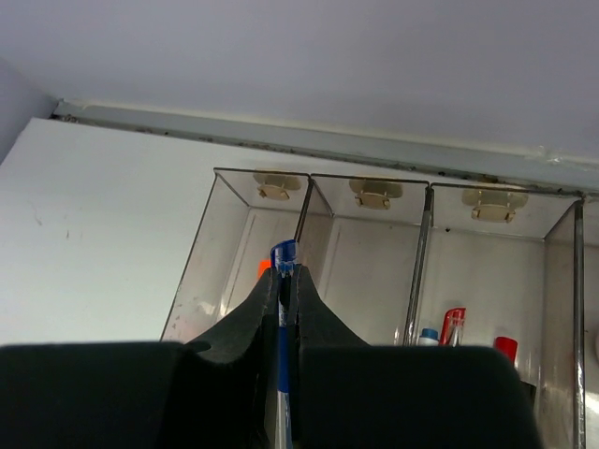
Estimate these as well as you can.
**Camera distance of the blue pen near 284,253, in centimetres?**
Approx. 13.5 cm

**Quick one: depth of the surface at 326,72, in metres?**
Approx. 0.290 m

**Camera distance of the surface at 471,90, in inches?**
Approx. 10.1 in

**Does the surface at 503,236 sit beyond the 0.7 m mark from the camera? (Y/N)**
N

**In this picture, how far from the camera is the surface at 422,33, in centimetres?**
Approx. 22.8 cm

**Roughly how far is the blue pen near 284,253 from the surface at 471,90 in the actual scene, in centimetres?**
Approx. 20.4 cm

